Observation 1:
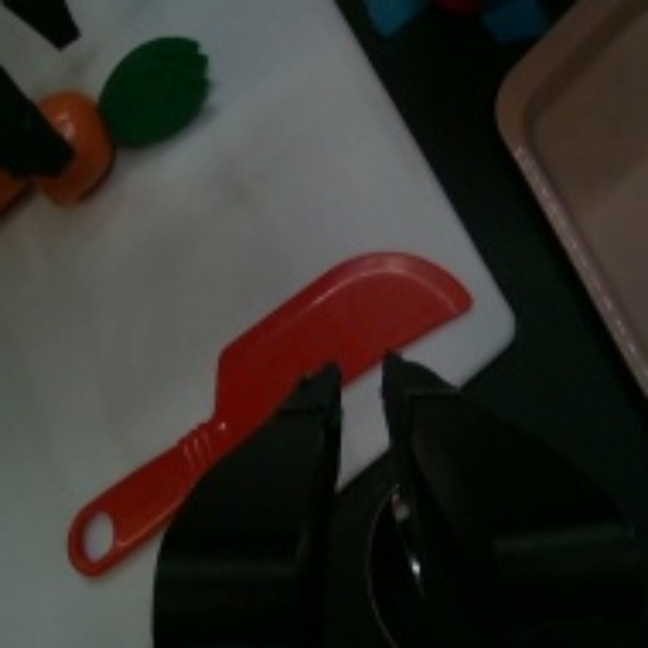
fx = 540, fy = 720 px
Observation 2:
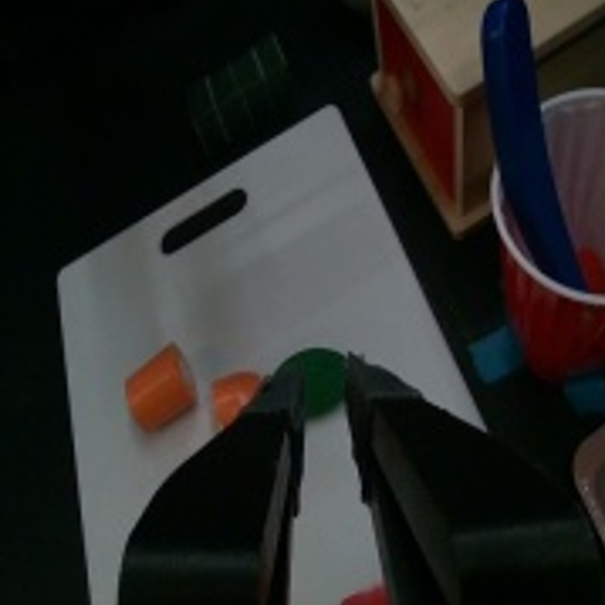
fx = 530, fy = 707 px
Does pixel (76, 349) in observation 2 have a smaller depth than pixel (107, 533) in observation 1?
No

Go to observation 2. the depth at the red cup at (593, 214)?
0.306 meters

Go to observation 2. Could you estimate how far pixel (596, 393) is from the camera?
0.318 meters

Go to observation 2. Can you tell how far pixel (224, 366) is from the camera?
0.389 meters

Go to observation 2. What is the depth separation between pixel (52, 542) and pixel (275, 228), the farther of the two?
0.070 meters

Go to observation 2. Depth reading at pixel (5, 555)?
0.367 meters

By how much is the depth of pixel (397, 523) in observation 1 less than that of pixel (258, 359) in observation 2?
0.179 meters

